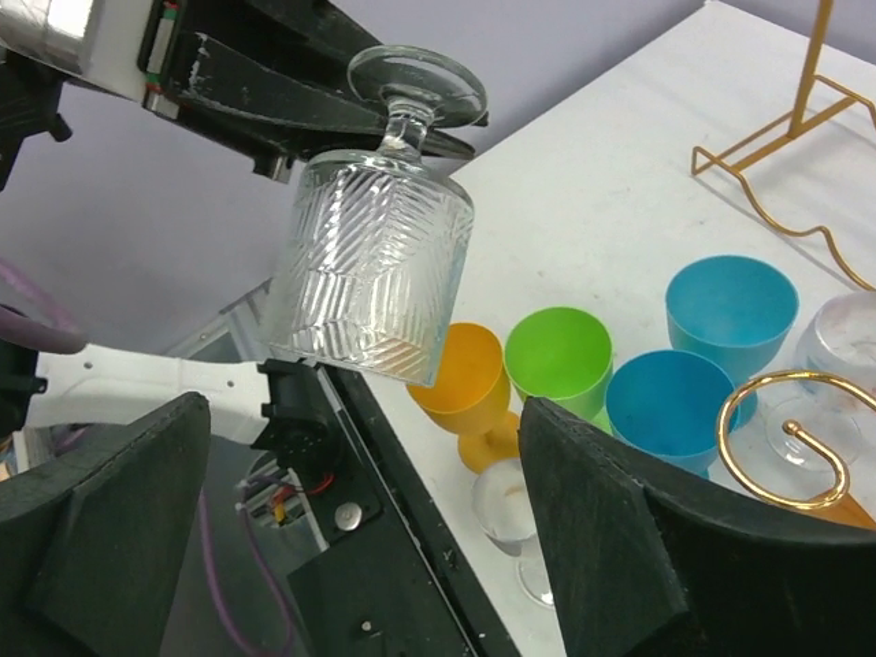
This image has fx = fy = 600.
I'm aiming for the stem at x=409, y=115: left or right from here?
=> right
Still short of the stem at x=409, y=115 after the jaws advance 20 cm straight ahead? Answer yes or no.
=> no
